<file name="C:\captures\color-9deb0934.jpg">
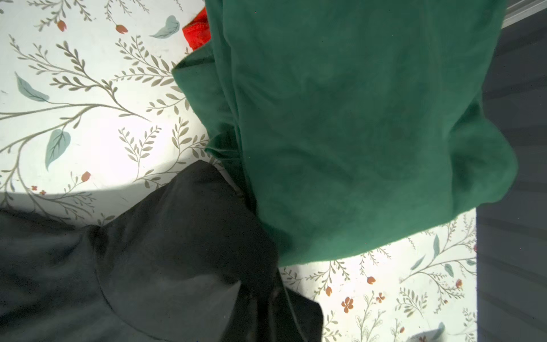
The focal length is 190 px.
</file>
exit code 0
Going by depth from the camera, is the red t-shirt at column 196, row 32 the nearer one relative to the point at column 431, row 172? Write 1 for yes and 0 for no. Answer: 0
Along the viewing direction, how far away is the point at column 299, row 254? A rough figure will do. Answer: roughly 0.13 m
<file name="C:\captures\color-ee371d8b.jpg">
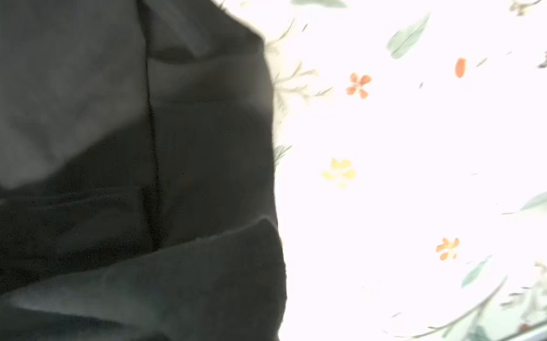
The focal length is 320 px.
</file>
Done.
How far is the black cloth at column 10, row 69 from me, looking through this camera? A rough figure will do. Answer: roughly 0.16 m
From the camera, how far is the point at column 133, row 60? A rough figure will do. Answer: roughly 0.17 m
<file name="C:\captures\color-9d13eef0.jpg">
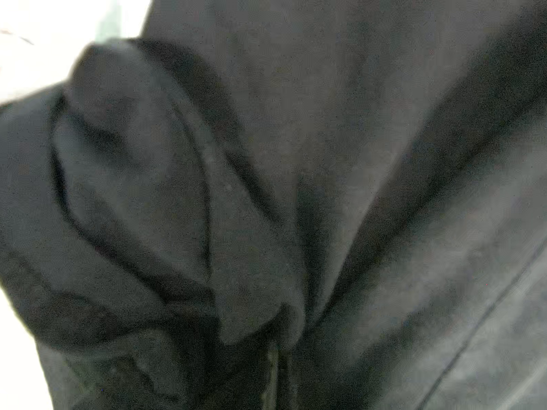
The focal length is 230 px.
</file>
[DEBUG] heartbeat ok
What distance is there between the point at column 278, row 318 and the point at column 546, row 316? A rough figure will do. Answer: roughly 0.09 m
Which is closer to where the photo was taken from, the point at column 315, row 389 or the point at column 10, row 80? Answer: the point at column 315, row 389
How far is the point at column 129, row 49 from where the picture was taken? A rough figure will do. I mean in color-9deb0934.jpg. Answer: roughly 0.17 m
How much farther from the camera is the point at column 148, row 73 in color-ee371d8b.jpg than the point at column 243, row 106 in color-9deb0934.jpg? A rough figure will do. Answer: 0.04 m
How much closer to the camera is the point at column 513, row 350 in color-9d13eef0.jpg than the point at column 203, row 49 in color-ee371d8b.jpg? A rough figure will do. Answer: 0.09 m
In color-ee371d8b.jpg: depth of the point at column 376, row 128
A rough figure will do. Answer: roughly 0.18 m
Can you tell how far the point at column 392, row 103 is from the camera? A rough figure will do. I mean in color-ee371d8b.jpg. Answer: roughly 0.18 m
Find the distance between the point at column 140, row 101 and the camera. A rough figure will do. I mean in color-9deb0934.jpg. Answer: roughly 0.17 m
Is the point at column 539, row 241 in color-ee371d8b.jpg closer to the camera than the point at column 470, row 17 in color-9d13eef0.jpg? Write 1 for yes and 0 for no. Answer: 0
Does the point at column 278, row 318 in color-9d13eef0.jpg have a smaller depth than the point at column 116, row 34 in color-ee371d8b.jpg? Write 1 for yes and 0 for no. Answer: 1
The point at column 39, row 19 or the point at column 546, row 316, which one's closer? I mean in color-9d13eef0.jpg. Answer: the point at column 546, row 316
